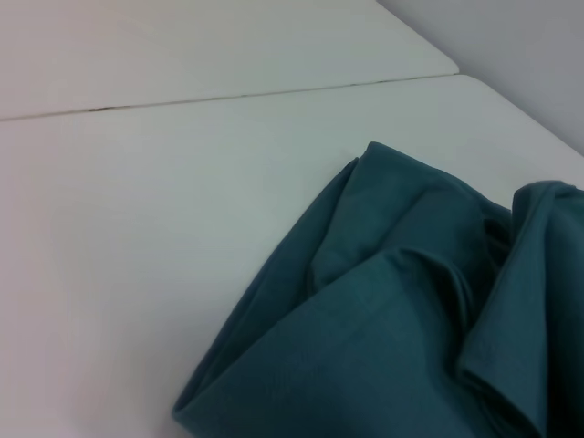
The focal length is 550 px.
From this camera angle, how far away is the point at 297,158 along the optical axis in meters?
0.38

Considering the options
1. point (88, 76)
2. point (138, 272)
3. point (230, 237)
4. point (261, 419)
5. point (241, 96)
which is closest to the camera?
point (261, 419)

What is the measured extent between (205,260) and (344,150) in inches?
6.82

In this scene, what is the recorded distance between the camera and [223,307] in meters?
0.26

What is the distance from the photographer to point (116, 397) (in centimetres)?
20.5

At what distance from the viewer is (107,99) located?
1.118 feet

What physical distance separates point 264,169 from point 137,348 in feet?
0.52

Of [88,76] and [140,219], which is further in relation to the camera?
[88,76]

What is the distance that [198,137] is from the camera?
0.35 meters

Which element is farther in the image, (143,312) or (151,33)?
(151,33)

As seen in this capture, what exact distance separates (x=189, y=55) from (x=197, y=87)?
44 mm

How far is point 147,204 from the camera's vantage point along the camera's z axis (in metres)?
0.29

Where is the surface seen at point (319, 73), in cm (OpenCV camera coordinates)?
(3.0, -13.1, 48.9)

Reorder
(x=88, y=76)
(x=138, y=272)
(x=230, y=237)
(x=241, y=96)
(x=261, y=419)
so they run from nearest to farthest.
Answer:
(x=261, y=419)
(x=138, y=272)
(x=230, y=237)
(x=88, y=76)
(x=241, y=96)

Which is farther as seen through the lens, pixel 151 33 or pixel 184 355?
pixel 151 33

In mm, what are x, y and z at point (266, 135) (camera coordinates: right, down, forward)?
(-13, -60, 381)

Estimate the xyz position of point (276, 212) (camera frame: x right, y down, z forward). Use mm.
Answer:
(-6, -6, 323)

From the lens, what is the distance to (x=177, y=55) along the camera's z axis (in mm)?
414

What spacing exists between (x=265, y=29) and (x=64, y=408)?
403 millimetres

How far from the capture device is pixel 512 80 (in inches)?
25.03

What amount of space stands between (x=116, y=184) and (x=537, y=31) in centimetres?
51.2

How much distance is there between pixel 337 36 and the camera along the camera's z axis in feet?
1.88

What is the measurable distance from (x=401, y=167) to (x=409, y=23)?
431mm
